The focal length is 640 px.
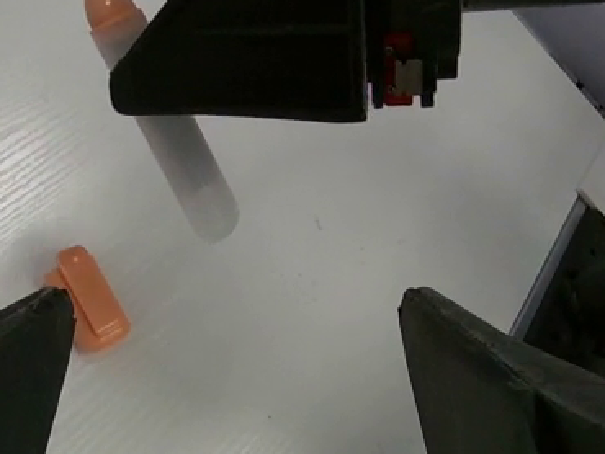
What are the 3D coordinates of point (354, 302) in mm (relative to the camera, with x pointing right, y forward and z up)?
(29, 367, -43)

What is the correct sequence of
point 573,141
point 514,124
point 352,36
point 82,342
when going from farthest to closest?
1. point 573,141
2. point 514,124
3. point 82,342
4. point 352,36

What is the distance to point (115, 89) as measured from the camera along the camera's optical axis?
185 mm

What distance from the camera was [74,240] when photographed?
28.9cm

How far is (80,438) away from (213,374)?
6.8 cm

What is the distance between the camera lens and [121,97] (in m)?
0.18

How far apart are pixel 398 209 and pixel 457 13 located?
27.5cm

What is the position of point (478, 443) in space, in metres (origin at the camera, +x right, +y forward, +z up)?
(0.028, 0.103, -0.034)

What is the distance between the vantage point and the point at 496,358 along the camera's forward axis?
0.10m

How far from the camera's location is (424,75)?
157mm

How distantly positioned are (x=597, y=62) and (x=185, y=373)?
0.57 m

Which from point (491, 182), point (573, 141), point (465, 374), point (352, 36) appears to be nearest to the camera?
point (465, 374)

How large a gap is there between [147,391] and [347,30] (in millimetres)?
191

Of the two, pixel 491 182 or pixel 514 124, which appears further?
pixel 514 124

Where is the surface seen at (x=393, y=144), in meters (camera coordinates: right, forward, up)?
(0.061, 0.443, 0.056)

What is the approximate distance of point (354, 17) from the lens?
0.15 meters

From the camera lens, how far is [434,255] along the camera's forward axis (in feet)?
1.38

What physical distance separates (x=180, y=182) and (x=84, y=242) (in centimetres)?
9.3

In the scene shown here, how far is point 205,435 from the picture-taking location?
11.31 inches

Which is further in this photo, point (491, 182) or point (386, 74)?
point (491, 182)

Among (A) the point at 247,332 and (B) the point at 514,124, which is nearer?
(A) the point at 247,332

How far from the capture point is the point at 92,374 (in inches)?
10.61

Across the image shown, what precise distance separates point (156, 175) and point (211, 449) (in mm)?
139
